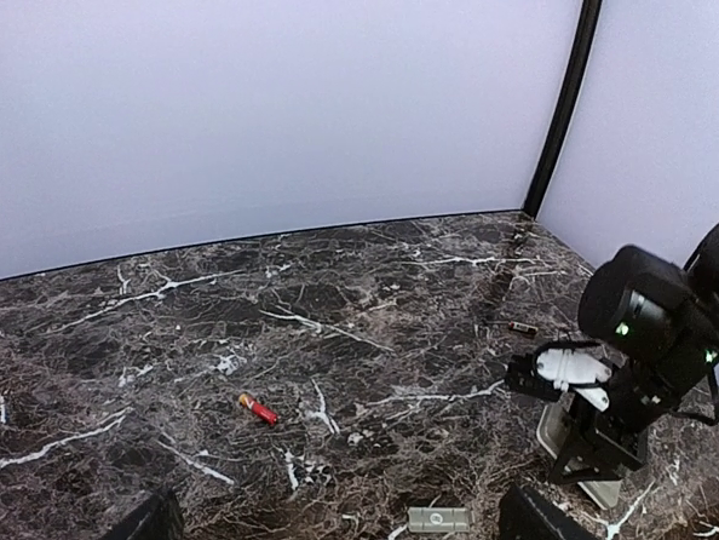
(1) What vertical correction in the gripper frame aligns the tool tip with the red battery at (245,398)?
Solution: down by 6.6 inches
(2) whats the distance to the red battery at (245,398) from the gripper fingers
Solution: 12.5 inches
